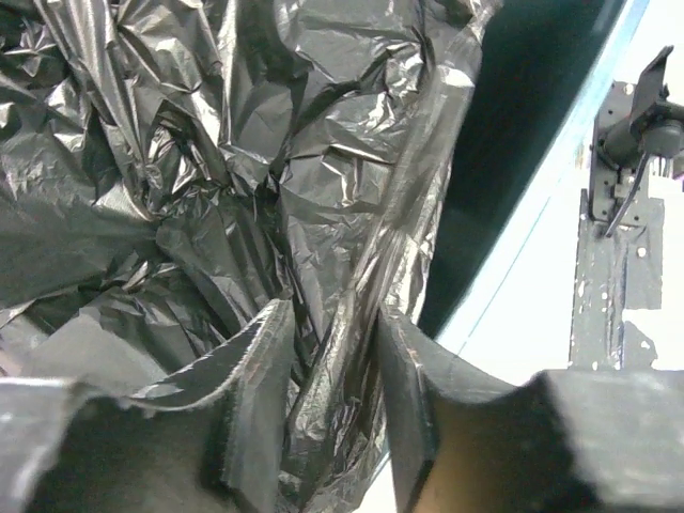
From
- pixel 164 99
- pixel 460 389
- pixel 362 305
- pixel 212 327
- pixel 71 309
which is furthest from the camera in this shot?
pixel 164 99

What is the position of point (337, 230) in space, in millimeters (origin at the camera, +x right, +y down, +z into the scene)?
(-3, -14, 201)

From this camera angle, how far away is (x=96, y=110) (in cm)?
23.1

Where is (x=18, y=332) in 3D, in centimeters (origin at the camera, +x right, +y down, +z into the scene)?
(-12.5, 2.9, 16.0)

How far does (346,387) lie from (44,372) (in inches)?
4.60

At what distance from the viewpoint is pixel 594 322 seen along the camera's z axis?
504mm

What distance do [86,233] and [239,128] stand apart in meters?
0.10

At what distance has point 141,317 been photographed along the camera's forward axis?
0.18 meters

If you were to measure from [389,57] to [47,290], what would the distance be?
198 mm

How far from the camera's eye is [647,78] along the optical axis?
0.43 m

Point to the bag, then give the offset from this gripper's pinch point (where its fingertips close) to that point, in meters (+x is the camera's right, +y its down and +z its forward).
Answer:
(214, 160), offset (-0.074, -0.077, 0.103)

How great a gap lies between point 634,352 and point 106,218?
22.16 inches

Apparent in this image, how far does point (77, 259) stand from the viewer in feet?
0.68

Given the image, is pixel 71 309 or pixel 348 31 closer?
pixel 71 309

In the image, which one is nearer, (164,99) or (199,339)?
(199,339)

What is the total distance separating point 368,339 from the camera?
5.28 inches

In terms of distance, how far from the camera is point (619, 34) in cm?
18.8

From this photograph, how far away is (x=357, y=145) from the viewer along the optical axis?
211mm
